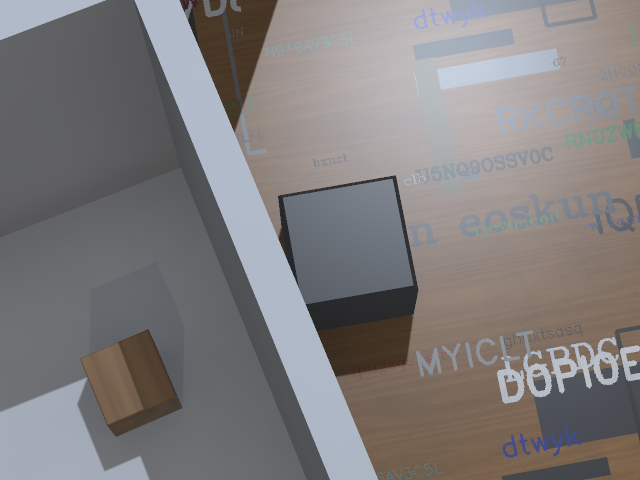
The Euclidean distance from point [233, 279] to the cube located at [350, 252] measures 0.051 m.
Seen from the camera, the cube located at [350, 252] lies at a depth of 0.613 m.
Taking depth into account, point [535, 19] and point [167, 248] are 0.165 m apart.
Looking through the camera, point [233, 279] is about 0.580 m away.
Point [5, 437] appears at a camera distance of 0.636 m.
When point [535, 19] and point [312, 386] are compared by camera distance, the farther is point [535, 19].
